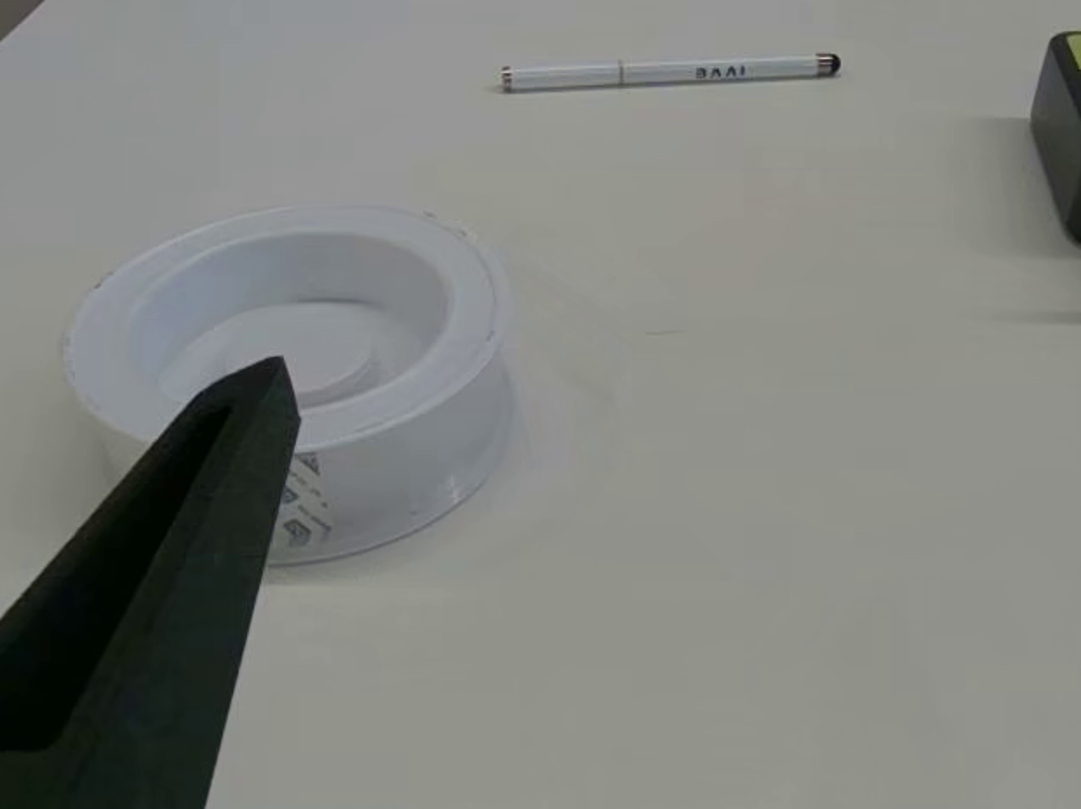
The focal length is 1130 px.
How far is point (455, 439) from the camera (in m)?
0.261
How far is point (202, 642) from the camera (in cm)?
9.1
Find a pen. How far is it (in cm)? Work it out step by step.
Location: (620, 73)
Edge pixels: (500, 79), (839, 63)
Apparent size = sqrt((839 - 500)^2 + (79 - 63)^2) = 339 px
Actual size: about 14.0 cm
Depth = focal length * actual size / apparent size = 1130 * 14.0 / 339 = 46.7 cm
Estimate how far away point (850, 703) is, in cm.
23.2
